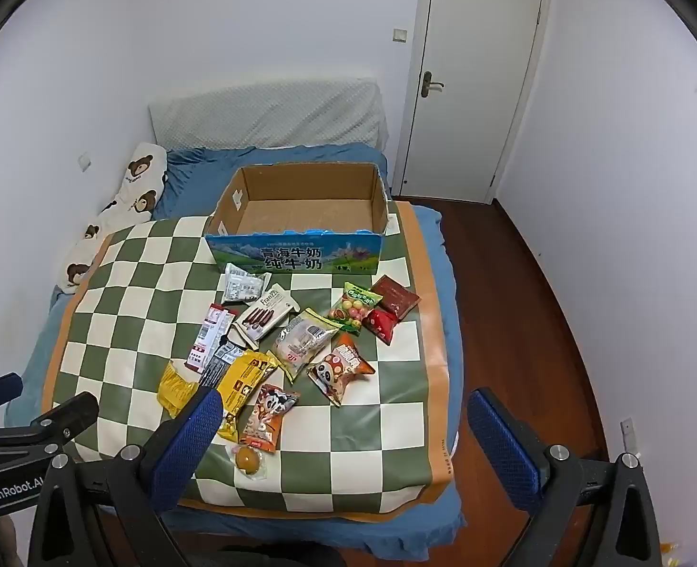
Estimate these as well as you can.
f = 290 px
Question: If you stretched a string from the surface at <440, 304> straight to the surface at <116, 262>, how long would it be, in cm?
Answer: approx. 74.5 centimetres

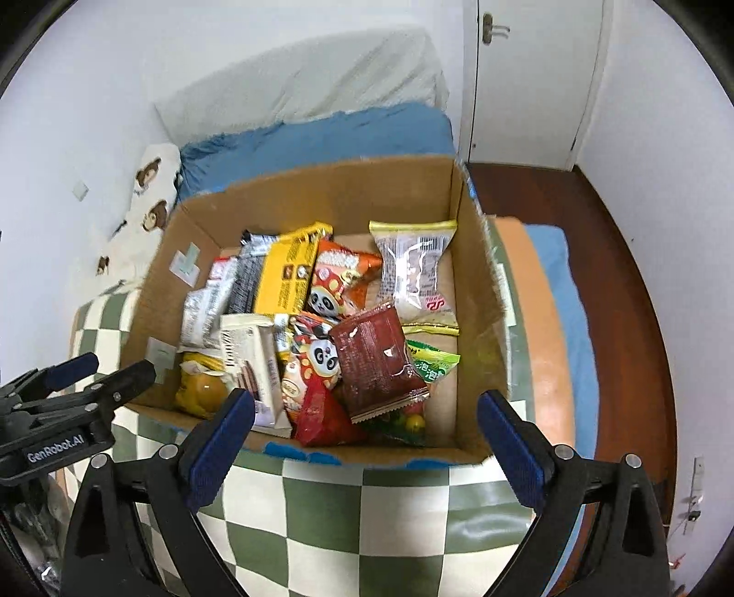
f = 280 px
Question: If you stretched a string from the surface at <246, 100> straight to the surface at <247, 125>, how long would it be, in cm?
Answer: approx. 16.4 centimetres

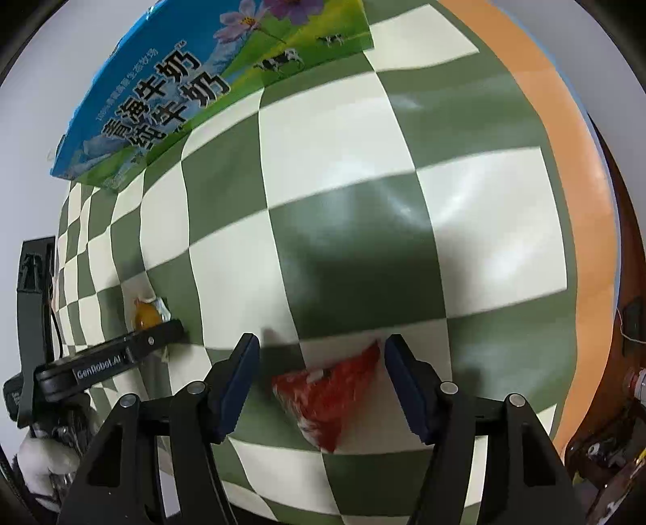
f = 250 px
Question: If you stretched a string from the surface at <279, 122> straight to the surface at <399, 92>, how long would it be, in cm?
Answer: approx. 7.7 centimetres

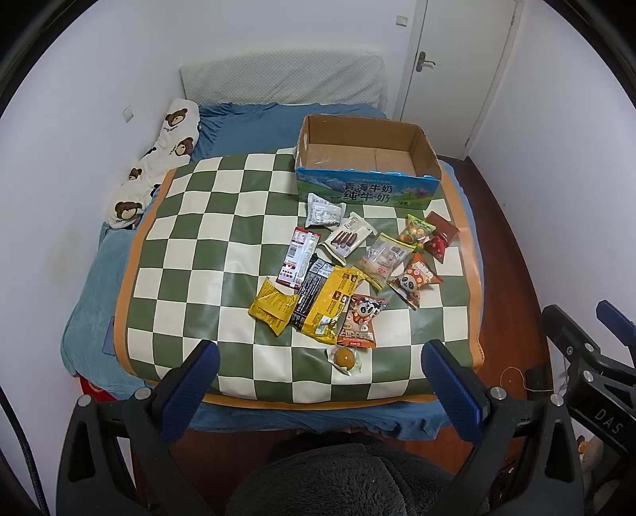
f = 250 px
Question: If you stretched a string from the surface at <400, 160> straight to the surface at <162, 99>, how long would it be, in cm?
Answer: approx. 153.2 centimetres

